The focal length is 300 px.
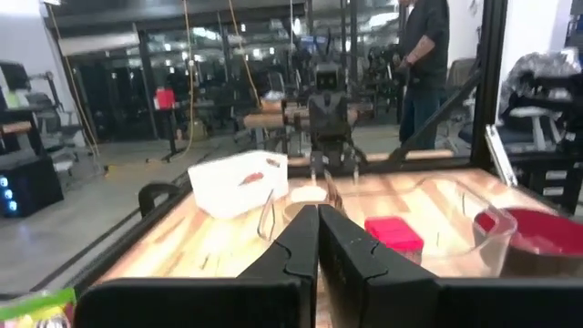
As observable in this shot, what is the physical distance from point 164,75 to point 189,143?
1.088 m

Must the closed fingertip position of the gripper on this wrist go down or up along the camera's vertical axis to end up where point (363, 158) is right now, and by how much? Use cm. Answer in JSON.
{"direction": "up", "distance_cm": 4.0}

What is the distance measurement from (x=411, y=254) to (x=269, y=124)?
1.808m

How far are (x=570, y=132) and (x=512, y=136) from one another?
1802 millimetres

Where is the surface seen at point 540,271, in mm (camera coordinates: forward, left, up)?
(303, -257, -108)

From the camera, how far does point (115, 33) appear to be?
4.247 metres

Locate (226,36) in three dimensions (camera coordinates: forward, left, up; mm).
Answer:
(4406, 1005, 1950)

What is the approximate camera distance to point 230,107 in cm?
464.6

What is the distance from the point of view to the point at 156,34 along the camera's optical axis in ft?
14.133

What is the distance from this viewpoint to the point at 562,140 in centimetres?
75.6

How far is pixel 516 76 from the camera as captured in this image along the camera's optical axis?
7.881 feet

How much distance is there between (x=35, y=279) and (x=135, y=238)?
2.020 m

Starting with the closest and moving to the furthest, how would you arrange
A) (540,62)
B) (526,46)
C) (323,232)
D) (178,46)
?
(323,232), (540,62), (526,46), (178,46)

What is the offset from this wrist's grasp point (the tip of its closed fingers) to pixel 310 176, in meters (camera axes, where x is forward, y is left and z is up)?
(0.655, -0.033, -0.005)

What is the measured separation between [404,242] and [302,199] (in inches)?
4.86

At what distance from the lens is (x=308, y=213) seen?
9.6 centimetres

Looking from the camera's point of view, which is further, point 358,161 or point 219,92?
point 219,92

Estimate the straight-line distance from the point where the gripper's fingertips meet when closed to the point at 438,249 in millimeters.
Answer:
386

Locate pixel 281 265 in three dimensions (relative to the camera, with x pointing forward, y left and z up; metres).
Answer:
(0.062, 0.003, -0.021)

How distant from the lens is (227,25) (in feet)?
14.351

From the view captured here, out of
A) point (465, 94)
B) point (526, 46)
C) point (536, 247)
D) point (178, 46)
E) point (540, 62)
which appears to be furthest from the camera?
point (178, 46)

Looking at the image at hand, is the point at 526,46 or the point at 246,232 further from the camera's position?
the point at 526,46

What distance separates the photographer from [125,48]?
4.307 metres

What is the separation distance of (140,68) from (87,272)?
15.535 ft

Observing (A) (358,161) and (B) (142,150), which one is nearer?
(A) (358,161)

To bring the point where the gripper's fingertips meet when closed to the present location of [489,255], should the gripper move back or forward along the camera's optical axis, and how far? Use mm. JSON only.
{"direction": "forward", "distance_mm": 159}

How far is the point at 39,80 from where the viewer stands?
146.53 inches
